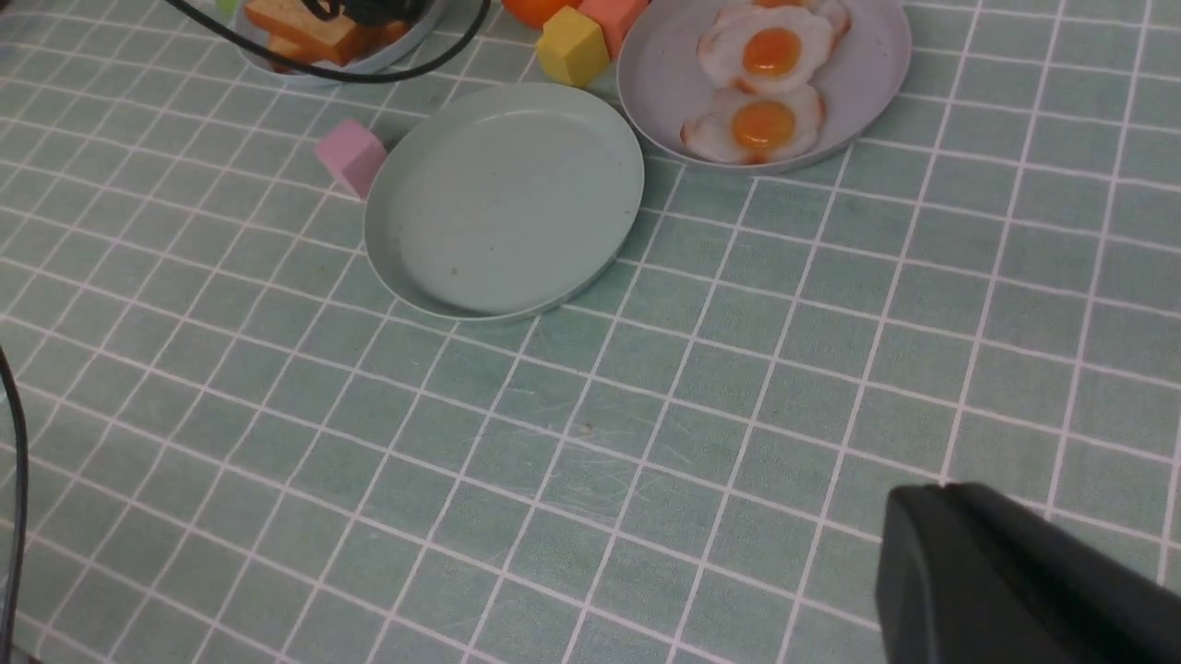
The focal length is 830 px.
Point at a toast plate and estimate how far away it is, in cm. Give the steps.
Pixel: (502, 206)
Opposite edges: (367, 201), (639, 201)
Size in pixels = 639 − 367 = 272 px
Real size ≈ 18.6 cm
Depth = focal length × real size / size in pixels = 830 × 18.6 / 272 = 56.8 cm
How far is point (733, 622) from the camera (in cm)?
40.8
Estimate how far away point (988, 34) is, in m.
0.542
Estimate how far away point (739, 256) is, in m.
0.506
